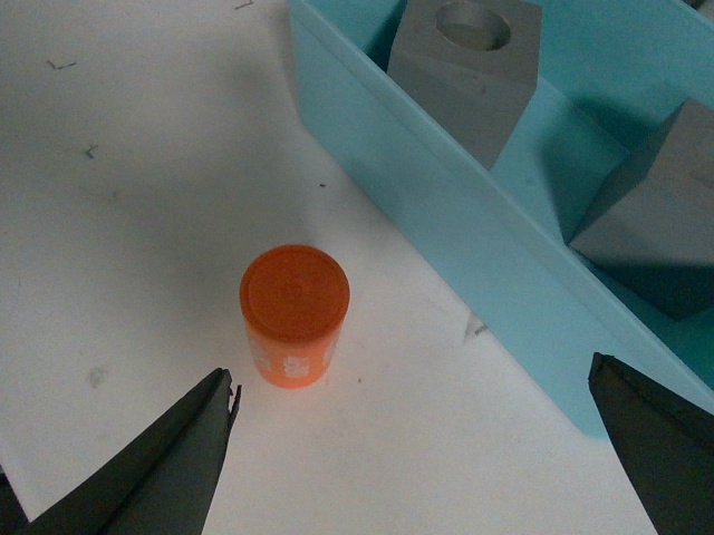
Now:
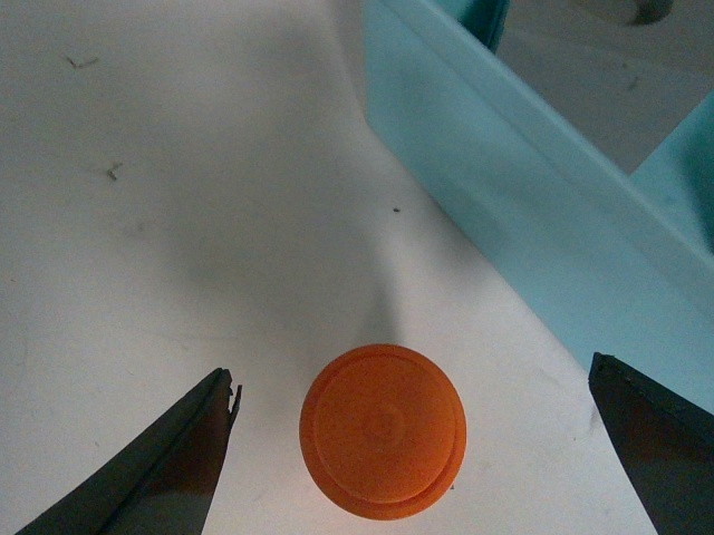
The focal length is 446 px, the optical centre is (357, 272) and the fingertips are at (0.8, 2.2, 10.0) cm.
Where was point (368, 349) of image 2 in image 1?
[289, 247]
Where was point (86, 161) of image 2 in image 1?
[67, 142]
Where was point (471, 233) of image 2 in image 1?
[379, 203]
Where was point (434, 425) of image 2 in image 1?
[328, 293]
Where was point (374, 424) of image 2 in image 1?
[288, 289]
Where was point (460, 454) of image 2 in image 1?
[344, 308]
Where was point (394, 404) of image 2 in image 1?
[303, 279]
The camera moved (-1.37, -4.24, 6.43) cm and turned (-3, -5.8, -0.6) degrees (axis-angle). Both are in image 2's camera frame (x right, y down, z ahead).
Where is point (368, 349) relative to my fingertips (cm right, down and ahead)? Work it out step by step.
In image 1: (289, 247)
Lens distortion: small
Without the rotation = (289, 247) rotated by (3, 5.8, 0.6) degrees = (335, 223)
Shift in y = 223 - 349 = -126 px
Pixels from centre = 223 - 272 = -49 px
Depth = (focal length * move down - pixels from centre * move ahead) / shift = (446 * (-4.24) - (-49) * 6.43) / (-126) = (-1891.04 - (-315.07)) / (-126) = -1575.97 / (-126) = 12.5 cm
Right of the camera = (x - centre x) * depth / focal length = (368 - 357) * 12.5 / 446 = 0.3 cm
Down from the camera = (y - centre y) * depth / focal length = (349 - 272) * 12.5 / 446 = 2.2 cm
From the fingertips = (right, down, depth) - fingertips = (0.3, 2.2, 12.5) - (0.8, 2.2, 10.0) = (-0.5, 0.0, 2.5) cm
Is that point where the fingertips would close? no
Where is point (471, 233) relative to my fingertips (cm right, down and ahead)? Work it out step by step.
In image 1: (379, 203)
Lens distortion: small
Without the rotation = (379, 203) rotated by (3, 5.8, 0.6) degrees = (426, 178)
Shift in y = 178 - 233 = -55 px
Pixels from centre = 178 - 272 = -94 px
Depth = (focal length * move down - pixels from centre * move ahead) / shift = (446 * (-4.24) - (-94) * 6.43) / (-55) = (-1891.04 - (-604.42)) / (-55) = -1286.62 / (-55) = 23.4 cm
Right of the camera = (x - centre x) * depth / focal length = (471 - 357) * 23.4 / 446 = 6.0 cm
Down from the camera = (y - centre y) * depth / focal length = (233 - 272) * 23.4 / 446 = -2.0 cm
From the fingertips = (right, down, depth) - fingertips = (6.0, -2.0, 23.4) - (0.8, 2.2, 10.0) = (5.2, -4.2, 13.4) cm
Is that point where the fingertips would close? no
